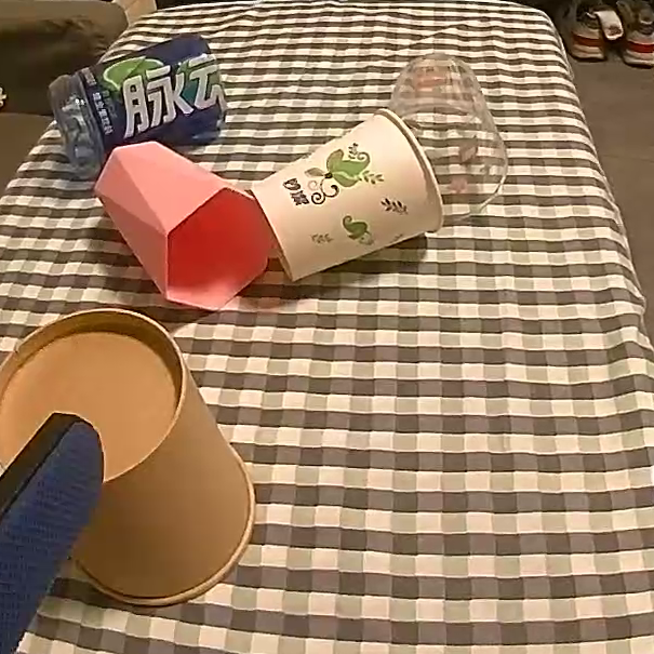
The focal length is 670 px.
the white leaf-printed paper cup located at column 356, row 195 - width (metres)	0.057
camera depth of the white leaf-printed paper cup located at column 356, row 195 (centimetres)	31.6
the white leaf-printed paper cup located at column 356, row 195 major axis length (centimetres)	8.2
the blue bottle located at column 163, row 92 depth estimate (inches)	15.7
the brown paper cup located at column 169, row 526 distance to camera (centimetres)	19.9
